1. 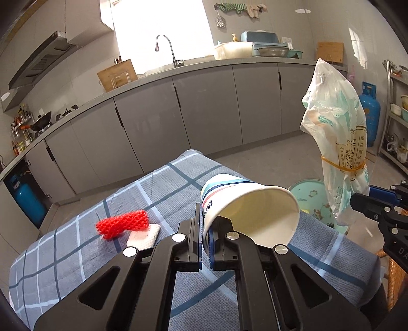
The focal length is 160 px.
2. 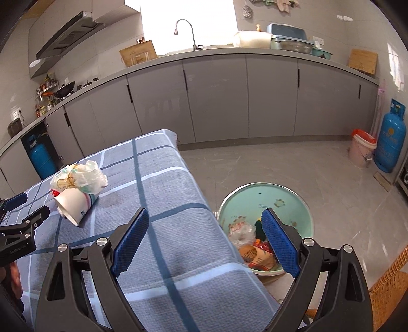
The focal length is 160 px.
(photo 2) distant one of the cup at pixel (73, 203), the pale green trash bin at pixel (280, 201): the pale green trash bin
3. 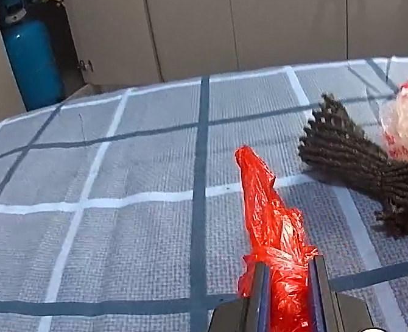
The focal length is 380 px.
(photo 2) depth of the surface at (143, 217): 10.2 cm
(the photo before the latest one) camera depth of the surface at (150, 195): 25.0 cm
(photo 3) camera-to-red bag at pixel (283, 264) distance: 12.8 cm
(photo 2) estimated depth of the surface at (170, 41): 116.3 cm
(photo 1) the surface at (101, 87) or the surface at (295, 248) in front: the surface at (295, 248)
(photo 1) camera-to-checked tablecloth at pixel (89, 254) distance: 21.9 cm
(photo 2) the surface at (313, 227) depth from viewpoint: 25.4 cm
